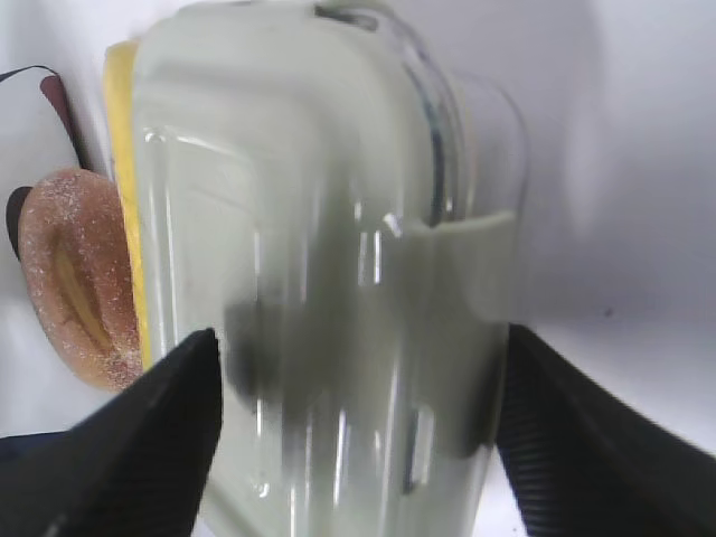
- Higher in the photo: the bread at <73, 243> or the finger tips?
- The bread at <73, 243>.
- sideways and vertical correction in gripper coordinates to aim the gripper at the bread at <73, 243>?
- Left: 12.7 cm, down: 2.9 cm.
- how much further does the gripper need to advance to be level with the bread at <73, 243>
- 13.5 cm.
